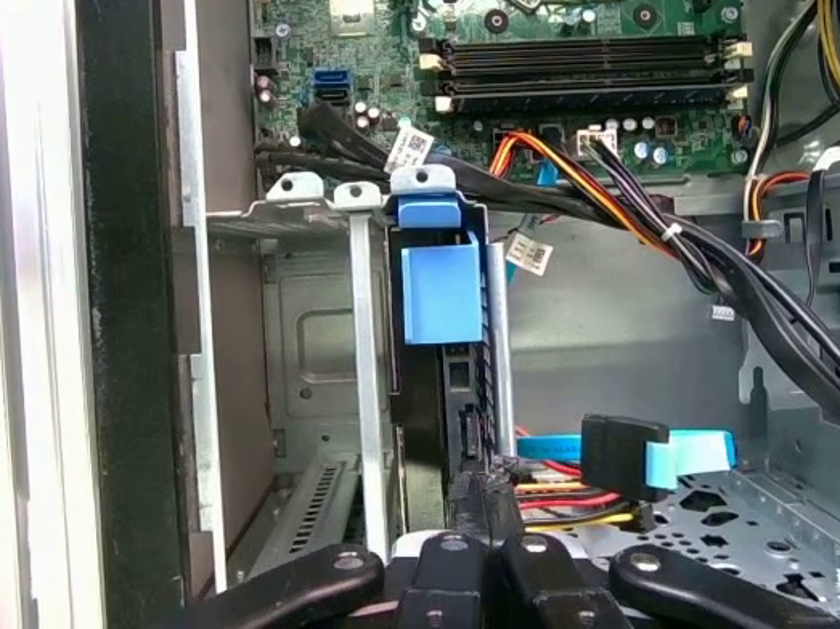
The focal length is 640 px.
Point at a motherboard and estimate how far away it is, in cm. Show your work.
Position in the image: (469, 2)
Endpoints: (252, 18), (739, 18)
Span in pixels = 739 - 252 = 487 px
True span ≈ 24.1 cm
Depth = focal length × true span / span in pixels = 640 × 24.1 / 487 = 31.7 cm
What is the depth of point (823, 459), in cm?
27.8
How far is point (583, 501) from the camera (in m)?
0.172
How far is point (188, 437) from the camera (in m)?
0.156
